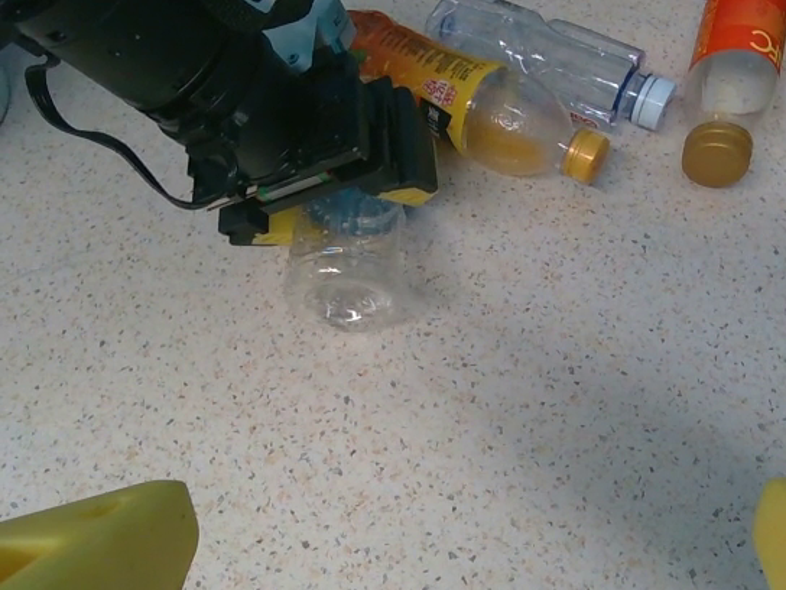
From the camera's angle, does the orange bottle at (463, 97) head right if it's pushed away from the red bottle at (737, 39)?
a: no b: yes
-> a
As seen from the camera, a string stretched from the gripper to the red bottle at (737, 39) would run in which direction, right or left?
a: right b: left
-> a
